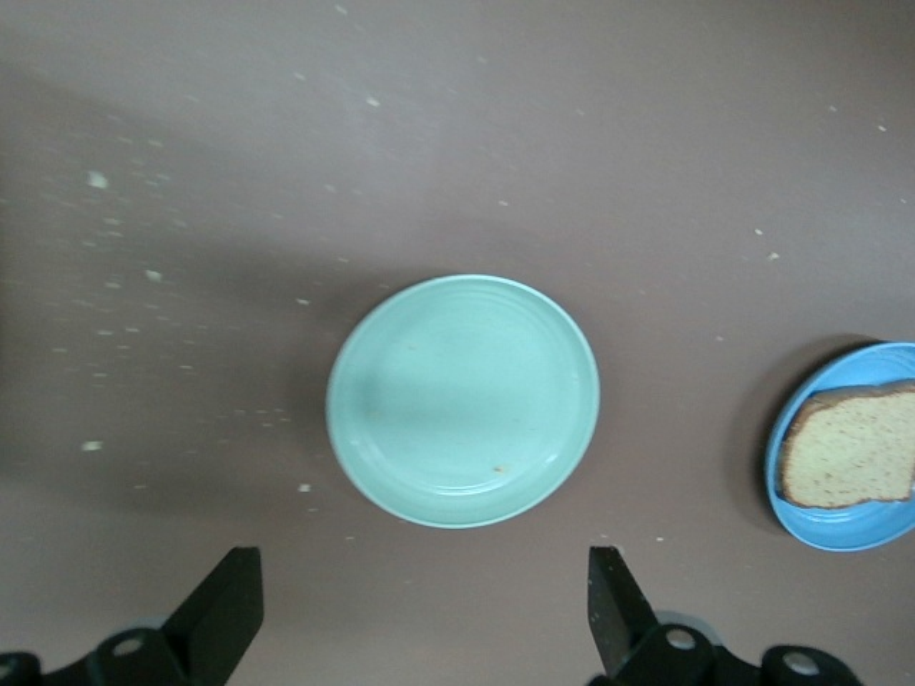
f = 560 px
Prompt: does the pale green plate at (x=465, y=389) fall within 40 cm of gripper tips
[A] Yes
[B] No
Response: [A] Yes

